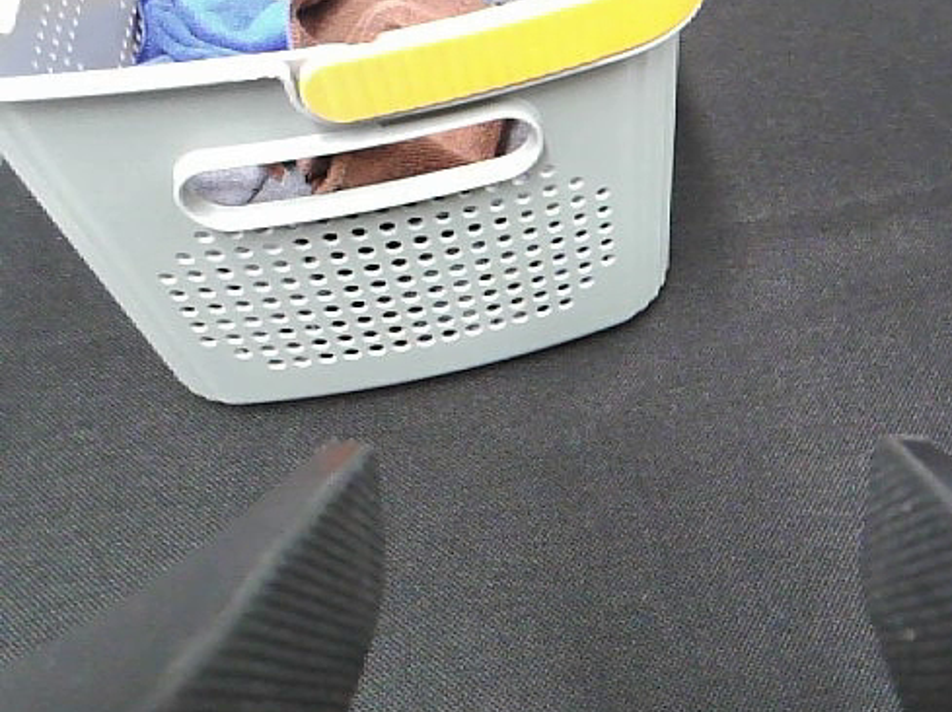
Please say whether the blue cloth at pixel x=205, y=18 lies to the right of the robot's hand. no
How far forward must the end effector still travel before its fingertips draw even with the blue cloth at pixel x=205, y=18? 400 mm
